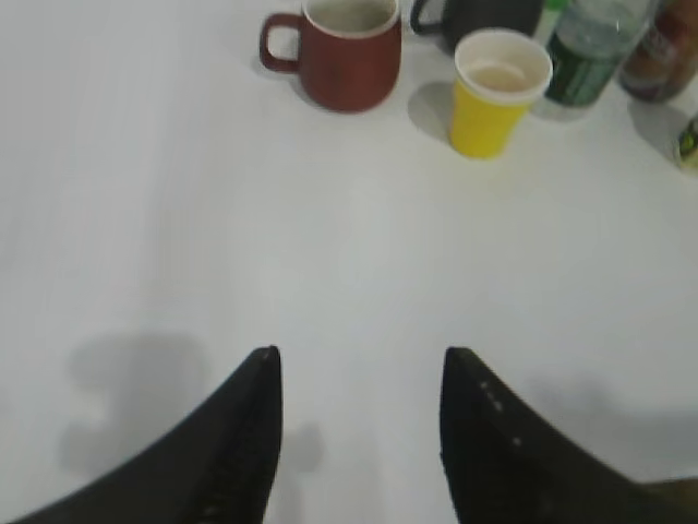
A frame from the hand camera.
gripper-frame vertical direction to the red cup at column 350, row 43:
Up.
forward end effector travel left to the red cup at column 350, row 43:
0.334 m.
